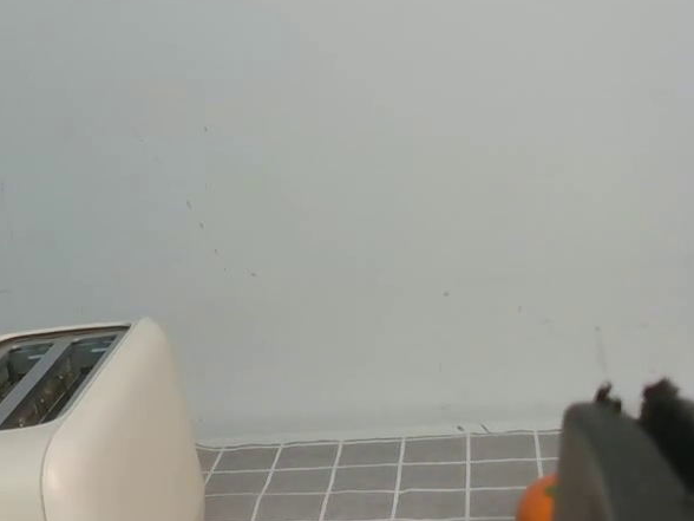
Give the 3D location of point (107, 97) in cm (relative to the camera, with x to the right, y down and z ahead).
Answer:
(-18.2, -12.5, 79.9)

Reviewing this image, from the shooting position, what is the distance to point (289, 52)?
77.2 cm

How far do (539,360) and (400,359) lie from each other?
0.102 metres

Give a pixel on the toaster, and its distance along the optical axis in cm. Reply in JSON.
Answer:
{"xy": [23, 484], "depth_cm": 49.0}

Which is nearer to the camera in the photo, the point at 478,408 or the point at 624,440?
the point at 624,440

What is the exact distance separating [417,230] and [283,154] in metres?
0.114

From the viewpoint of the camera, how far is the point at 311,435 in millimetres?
868

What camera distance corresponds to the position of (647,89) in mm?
757

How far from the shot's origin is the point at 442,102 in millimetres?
773

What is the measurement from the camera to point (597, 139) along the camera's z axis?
77.2cm

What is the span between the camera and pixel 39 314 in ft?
2.846

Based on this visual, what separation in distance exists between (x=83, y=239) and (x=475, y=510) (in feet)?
1.187

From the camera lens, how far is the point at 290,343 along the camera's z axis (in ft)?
2.782

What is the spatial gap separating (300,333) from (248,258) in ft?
0.239

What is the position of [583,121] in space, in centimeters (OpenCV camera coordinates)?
(16.2, -9.7, 76.8)

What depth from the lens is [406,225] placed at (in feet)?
2.644

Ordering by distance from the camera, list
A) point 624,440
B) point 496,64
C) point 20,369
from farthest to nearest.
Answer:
point 496,64, point 20,369, point 624,440

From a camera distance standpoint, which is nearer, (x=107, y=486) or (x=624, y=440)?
(x=624, y=440)
